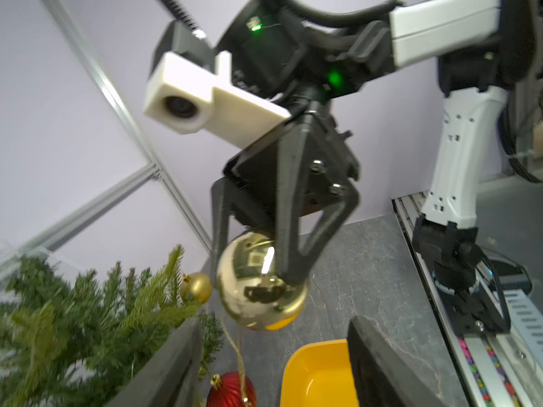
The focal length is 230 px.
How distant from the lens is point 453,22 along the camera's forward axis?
0.245 metres

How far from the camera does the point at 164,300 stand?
1.037ft

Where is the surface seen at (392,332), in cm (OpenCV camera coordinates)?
(22.0, 22.0, 42.0)

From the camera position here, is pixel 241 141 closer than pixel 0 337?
Yes

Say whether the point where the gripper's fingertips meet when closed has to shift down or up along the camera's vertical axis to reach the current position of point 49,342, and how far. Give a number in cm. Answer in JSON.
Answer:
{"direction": "down", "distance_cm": 7.1}

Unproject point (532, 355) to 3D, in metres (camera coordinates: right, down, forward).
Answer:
(0.364, 0.198, 0.322)

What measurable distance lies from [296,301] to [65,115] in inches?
31.68

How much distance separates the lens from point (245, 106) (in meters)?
0.127

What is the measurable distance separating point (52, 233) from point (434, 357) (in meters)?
0.797

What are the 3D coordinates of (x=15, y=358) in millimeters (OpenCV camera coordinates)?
(-271, 153, 242)

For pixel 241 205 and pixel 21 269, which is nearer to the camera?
pixel 241 205

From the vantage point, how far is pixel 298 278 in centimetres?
12.5

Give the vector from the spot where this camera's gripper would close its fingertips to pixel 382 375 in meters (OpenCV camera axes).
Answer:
(0.033, -0.002, -0.028)

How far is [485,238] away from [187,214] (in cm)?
90.0

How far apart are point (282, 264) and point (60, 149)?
74.7 centimetres

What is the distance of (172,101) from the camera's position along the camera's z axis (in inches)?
4.36

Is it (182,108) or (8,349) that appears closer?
(182,108)

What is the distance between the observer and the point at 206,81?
10.9cm

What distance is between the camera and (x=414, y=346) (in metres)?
0.388

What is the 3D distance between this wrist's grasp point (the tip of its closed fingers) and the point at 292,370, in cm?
36.3

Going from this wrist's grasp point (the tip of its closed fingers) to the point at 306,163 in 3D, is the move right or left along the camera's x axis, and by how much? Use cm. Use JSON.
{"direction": "right", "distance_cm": 2.1}

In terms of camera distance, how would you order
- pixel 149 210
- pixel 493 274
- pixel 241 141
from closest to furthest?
pixel 241 141 < pixel 493 274 < pixel 149 210

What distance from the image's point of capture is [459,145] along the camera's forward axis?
330 millimetres

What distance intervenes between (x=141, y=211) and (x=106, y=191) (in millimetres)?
124

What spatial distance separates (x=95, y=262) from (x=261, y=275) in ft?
2.266

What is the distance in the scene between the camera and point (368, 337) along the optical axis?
0.080 metres

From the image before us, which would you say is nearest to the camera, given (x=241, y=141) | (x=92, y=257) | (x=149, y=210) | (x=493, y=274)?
(x=241, y=141)
